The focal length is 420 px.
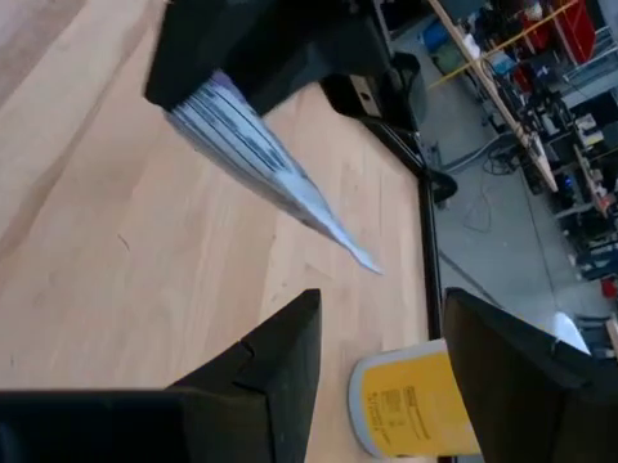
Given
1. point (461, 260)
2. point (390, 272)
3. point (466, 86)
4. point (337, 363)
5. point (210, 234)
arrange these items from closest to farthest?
point (210, 234)
point (337, 363)
point (390, 272)
point (461, 260)
point (466, 86)

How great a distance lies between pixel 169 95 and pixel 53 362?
20.7 centimetres

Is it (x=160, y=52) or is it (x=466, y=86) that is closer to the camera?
(x=160, y=52)

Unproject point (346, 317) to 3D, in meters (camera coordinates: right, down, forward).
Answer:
(0.044, 0.097, 0.472)

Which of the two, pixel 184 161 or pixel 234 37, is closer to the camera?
pixel 234 37

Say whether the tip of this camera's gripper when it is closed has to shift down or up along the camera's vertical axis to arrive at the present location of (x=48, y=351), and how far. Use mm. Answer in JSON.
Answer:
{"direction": "down", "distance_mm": 51}

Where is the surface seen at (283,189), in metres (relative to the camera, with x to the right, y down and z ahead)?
(-0.007, -0.012, 0.120)

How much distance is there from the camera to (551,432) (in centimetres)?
5.8

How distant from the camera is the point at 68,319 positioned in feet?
0.882

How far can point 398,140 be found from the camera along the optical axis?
724 mm

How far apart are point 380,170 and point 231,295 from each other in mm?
385

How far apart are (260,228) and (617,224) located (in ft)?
16.212

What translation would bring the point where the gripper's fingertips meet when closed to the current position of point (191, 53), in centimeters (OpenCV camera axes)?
(-5.2, -7.0, 1.4)

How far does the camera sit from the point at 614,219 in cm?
411.8

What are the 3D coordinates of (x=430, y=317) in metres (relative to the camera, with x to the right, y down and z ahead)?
(0.182, 0.128, 0.609)

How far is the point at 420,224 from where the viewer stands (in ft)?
2.321

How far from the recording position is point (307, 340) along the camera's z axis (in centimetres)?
8.1

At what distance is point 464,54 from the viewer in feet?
7.049

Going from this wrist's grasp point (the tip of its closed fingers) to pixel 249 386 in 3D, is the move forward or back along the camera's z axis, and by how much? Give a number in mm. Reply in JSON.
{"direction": "back", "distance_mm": 49}

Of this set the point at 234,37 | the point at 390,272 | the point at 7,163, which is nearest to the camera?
the point at 234,37

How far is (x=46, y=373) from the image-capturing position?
0.250 metres

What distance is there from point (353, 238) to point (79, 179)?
1.061ft

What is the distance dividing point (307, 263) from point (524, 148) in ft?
8.801

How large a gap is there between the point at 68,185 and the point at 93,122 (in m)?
0.059

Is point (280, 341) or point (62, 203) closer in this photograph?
point (280, 341)

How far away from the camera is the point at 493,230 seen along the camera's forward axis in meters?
3.857

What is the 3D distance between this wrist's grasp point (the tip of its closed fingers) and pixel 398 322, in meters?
0.459
